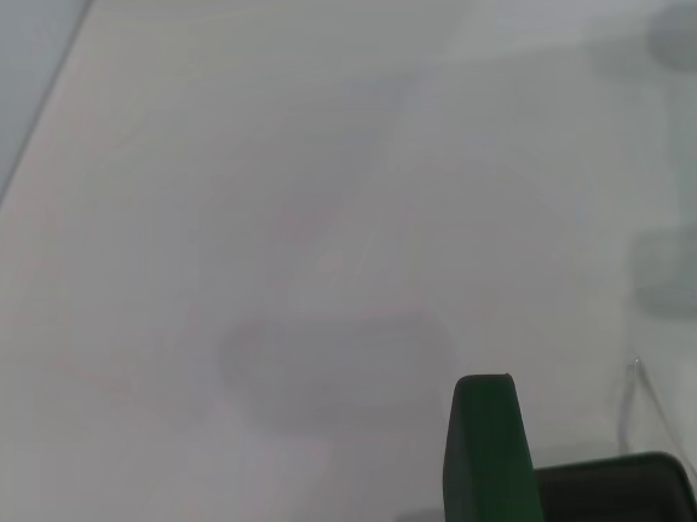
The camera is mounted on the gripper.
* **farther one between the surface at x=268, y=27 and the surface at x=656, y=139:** The surface at x=268, y=27.
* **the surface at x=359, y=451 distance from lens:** 12.3 inches.
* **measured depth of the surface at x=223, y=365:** 13.9 inches.
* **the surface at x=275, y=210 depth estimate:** 16.0 inches.
